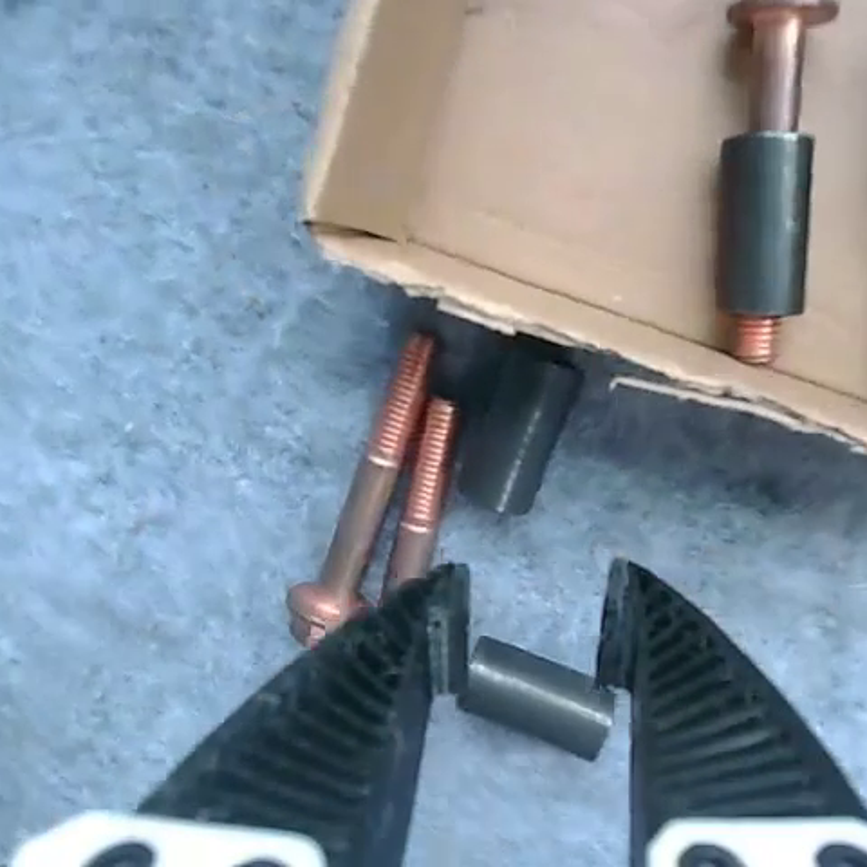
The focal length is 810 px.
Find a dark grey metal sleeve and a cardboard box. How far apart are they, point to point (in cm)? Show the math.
Dark grey metal sleeve: at (542, 699), depth ≈ 18.2 cm
Cardboard box: at (515, 163), depth ≈ 17.3 cm
Offset across the image ≈ 11.7 cm
Depth offset = 18.2 − 17.3 = 0.9 cm
Straight-line distance = √(offset across the image² + depth offset²) = √(11.7² + 0.9²) = 11.7 cm
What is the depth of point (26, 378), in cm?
19.4
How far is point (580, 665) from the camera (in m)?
0.193
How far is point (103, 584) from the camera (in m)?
0.202
